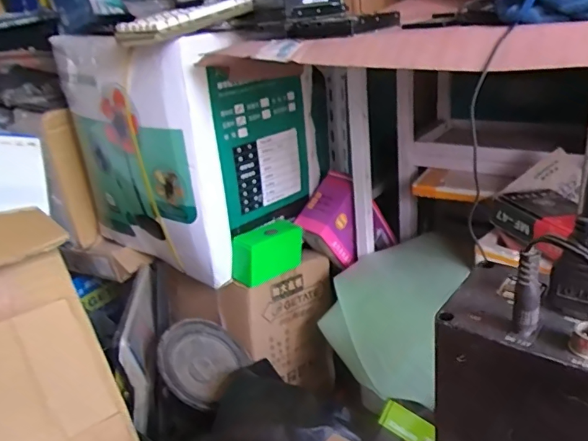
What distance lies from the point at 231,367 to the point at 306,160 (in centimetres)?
49.5

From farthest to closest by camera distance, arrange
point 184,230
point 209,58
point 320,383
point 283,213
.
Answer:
point 320,383 → point 283,213 → point 184,230 → point 209,58

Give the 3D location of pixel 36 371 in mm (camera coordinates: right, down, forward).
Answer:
(-394, 232, 747)

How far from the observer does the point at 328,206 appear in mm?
1117

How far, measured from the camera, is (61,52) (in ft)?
3.380

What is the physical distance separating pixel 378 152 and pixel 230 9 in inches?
23.79

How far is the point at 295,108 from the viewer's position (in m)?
1.029

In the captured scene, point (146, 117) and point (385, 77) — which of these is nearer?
point (146, 117)

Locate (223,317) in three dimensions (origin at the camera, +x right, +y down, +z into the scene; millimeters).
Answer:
(-160, 220, 1094)

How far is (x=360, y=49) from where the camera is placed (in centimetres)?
64.1

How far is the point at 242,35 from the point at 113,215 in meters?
0.598

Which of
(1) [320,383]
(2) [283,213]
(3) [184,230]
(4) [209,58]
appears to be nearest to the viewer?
(4) [209,58]

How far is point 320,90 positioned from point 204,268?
493 mm

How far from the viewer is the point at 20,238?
794 millimetres

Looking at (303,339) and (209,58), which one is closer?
(209,58)

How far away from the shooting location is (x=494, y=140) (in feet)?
3.768

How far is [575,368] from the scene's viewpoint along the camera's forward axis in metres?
0.151

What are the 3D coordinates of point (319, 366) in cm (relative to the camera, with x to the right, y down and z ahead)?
(6.5, 37.0, 121.7)

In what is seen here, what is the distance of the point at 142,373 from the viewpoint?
97.3cm

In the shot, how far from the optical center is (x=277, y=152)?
40.91 inches

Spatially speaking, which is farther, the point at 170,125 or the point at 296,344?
the point at 296,344

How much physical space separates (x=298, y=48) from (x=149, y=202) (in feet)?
1.580

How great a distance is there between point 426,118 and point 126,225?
2.789 feet
